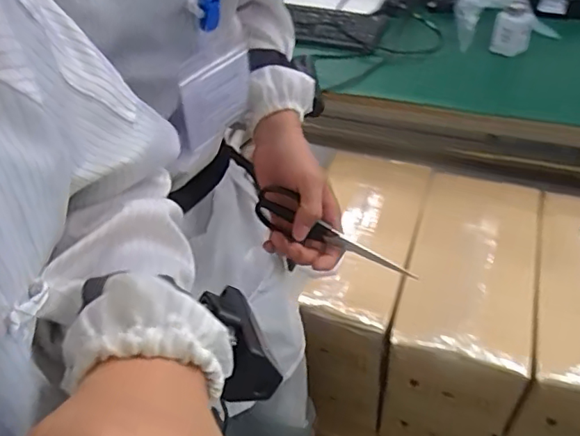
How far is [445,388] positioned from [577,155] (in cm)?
54.4

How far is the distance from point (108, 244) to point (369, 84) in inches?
35.25

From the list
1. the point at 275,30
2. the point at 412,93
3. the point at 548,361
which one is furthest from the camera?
the point at 412,93

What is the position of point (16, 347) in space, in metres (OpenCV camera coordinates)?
(-0.111, 0.052, 0.220)

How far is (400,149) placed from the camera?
1283 mm

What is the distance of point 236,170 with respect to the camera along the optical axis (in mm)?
623

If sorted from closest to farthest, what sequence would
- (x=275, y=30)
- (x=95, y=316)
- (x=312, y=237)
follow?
(x=95, y=316)
(x=312, y=237)
(x=275, y=30)

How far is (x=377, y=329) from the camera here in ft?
2.793

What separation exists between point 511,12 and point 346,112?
398 mm

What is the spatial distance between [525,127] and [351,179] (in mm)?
340

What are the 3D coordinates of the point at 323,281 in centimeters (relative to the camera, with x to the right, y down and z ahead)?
(5.5, 10.3, 89.0)

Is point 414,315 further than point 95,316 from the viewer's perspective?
Yes

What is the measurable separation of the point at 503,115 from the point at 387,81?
24.5 cm

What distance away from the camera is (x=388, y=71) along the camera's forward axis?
1.163 meters

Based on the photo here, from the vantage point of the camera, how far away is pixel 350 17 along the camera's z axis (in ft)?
4.347

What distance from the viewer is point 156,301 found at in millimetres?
246

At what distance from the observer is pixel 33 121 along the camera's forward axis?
233 millimetres

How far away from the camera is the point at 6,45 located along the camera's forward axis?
0.221 meters

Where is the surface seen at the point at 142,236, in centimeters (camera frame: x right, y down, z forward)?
(-8.8, 1.1, 32.6)

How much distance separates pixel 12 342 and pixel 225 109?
0.347m

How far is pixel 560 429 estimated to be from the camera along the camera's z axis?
0.825 meters

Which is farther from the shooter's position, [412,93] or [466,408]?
[412,93]

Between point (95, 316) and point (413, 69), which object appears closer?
point (95, 316)
